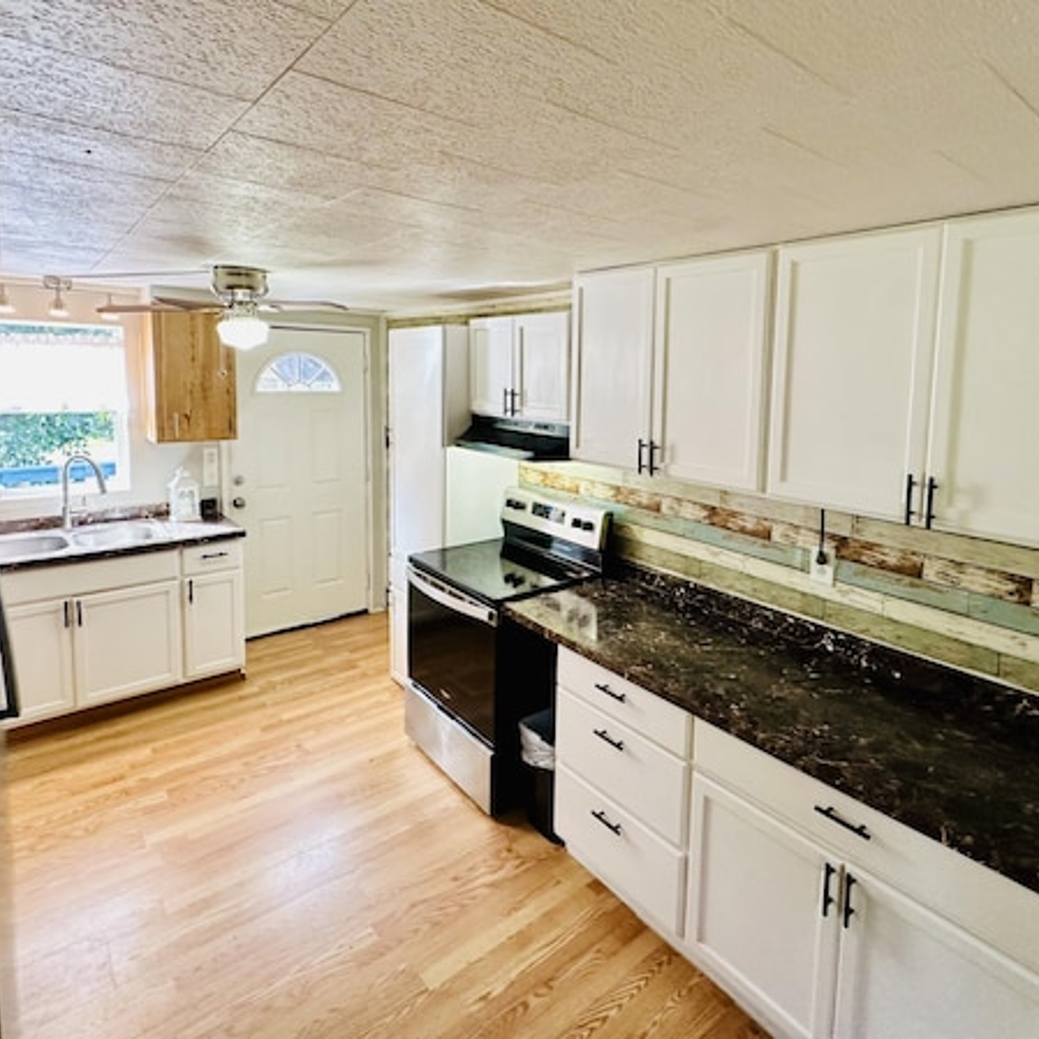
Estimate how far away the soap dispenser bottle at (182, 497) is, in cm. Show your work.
Edge pixels: (183, 466), (184, 522)
True span ≈ 32.7 cm
Apparent span = √((184 - 183)² + (522 - 466)²) = 56 px
Focal length ≈ 730 px
Distance = focal length × true span / apparent span = 730 × 32.7 / 56 = 426.3 cm
